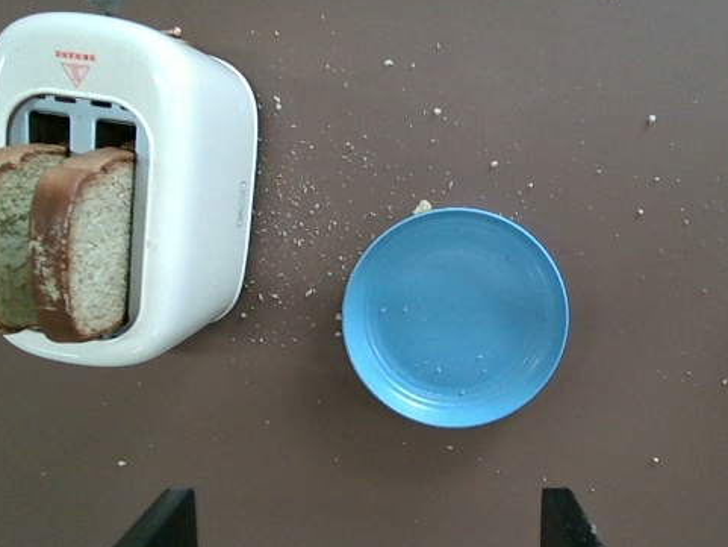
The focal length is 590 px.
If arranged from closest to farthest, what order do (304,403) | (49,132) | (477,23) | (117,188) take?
(117,188) → (49,132) → (477,23) → (304,403)

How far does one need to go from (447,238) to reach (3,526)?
52.8cm

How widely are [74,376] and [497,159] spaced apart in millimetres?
441

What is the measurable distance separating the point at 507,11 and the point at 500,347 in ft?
0.951

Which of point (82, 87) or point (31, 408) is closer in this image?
point (82, 87)

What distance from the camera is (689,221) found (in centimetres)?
49.8

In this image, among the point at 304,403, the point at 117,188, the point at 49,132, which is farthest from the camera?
the point at 304,403

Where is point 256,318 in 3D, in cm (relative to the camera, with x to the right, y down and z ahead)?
(-9.8, 4.2, 54.9)

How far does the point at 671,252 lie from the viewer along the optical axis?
504 mm

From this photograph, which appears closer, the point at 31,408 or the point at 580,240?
the point at 580,240

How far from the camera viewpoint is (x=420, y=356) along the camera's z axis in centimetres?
53.7

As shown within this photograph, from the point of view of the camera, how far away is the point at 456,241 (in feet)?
1.667

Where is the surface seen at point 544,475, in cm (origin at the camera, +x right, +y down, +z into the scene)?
(17.4, 19.5, 55.2)

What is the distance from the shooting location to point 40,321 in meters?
0.324

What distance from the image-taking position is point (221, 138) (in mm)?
428

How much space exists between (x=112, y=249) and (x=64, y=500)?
367 millimetres

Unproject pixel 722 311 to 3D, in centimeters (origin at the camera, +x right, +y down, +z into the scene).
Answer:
(32.7, 3.5, 50.9)

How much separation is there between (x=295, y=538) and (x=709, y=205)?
50.2 cm

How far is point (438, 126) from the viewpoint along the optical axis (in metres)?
0.505

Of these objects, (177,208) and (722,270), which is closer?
(177,208)

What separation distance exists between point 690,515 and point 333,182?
1.543 feet

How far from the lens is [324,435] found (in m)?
0.564

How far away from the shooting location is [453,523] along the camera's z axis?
0.569 metres
